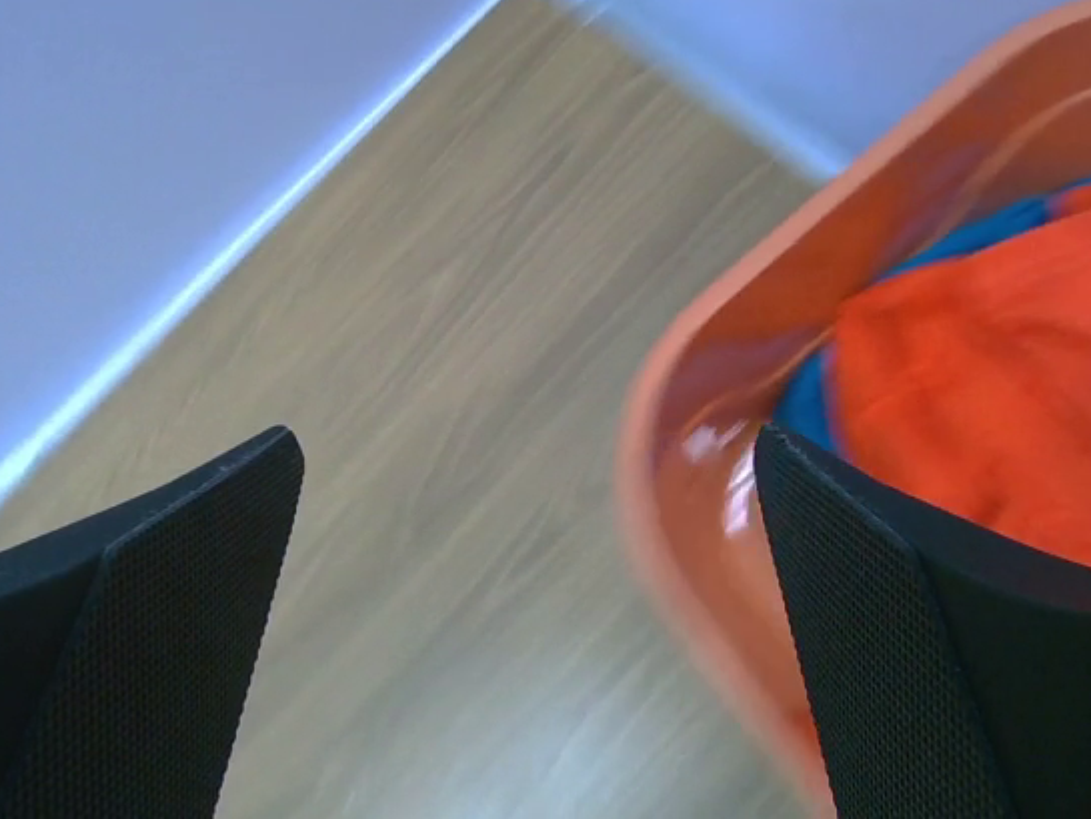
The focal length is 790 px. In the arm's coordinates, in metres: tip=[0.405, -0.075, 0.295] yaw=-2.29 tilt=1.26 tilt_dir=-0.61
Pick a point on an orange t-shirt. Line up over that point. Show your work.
Orange t-shirt: at (1029, 399)
Going straight down, the gripper lands at: (648, 527)
Offset right in the image: about 0.138 m
Offset up in the image: about 0.054 m
Image right, in the arm's axes = (cos(yaw), sin(yaw)) = (cos(-2.29), sin(-2.29)) = (-0.659, -0.752)
Image up, in the arm's axes = (-sin(yaw), cos(yaw)) = (0.752, -0.659)
Move = offset right * image right + offset up * image up = 0.138 * (-0.659, -0.752) + 0.054 * (0.752, -0.659) = (-0.050, -0.139) m
Target = tip + move = (0.405, -0.075) + (-0.050, -0.139) = (0.355, -0.214) m
Distance to move = sqrt((-0.050)^2 + (-0.139)^2) = 0.148 m
Lined up before the move (within 0.02 m)? 0.148 >= 0.02, so no
